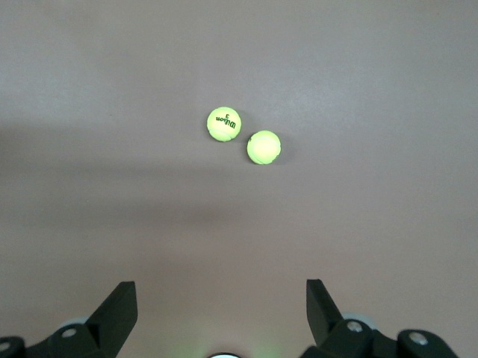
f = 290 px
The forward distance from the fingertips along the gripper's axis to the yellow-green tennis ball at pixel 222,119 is 409 mm.
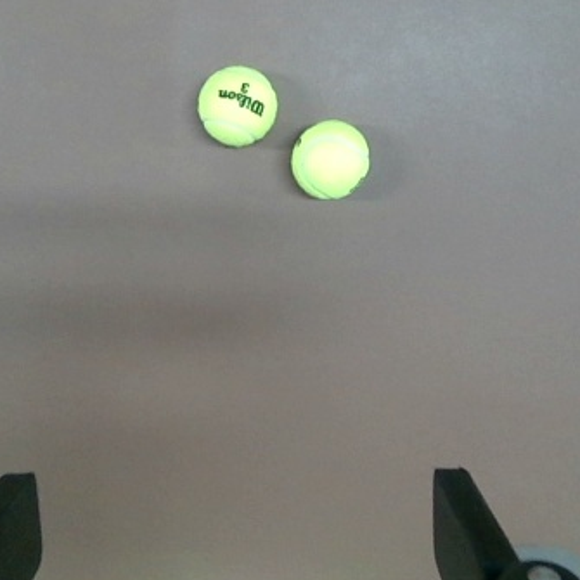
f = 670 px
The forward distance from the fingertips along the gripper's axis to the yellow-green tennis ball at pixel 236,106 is 410 mm.
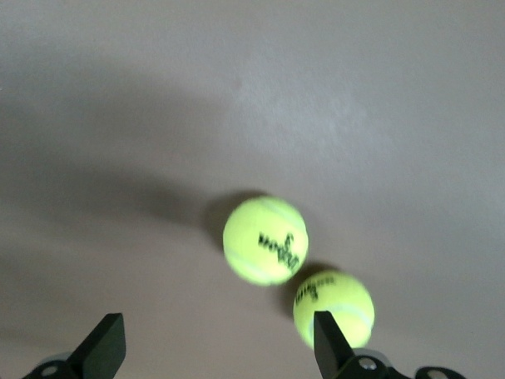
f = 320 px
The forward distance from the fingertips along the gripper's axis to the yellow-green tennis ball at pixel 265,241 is 66 mm.
